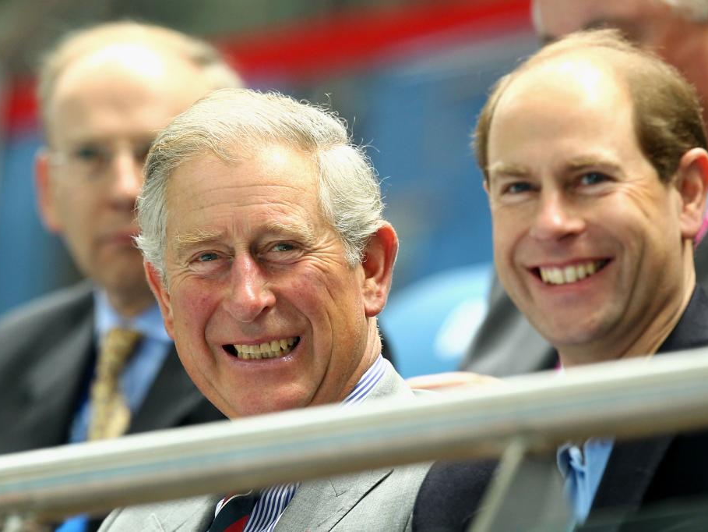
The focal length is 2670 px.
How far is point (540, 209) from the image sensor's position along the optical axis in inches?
199

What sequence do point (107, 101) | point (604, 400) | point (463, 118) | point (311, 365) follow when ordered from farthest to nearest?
point (463, 118) → point (107, 101) → point (311, 365) → point (604, 400)

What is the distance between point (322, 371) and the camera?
14.9 ft

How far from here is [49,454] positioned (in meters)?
3.02

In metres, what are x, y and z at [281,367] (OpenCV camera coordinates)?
(-0.12, 0.17, 4.52)

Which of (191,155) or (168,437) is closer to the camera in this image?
(168,437)

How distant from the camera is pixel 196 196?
451cm

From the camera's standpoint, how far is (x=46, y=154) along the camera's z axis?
8.04 metres

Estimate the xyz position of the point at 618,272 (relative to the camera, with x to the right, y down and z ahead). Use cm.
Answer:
(49, 1, 499)

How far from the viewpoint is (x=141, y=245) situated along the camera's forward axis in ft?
16.1

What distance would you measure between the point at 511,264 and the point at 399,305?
522 centimetres

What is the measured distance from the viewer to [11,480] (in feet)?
9.87

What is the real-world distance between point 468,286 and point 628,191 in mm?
4659

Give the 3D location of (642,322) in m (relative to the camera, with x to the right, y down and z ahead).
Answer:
(0.54, 0.11, 5.01)

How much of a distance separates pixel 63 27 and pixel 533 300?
44.2ft

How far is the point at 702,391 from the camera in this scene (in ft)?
8.54

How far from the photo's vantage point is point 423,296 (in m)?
9.79

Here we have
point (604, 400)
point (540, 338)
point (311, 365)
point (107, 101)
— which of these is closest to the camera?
point (604, 400)

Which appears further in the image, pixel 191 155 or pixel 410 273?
pixel 410 273

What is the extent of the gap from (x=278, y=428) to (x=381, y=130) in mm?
12647

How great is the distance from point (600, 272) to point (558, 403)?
2354 mm

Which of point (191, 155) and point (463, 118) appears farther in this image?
point (463, 118)

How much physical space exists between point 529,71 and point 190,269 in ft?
3.05
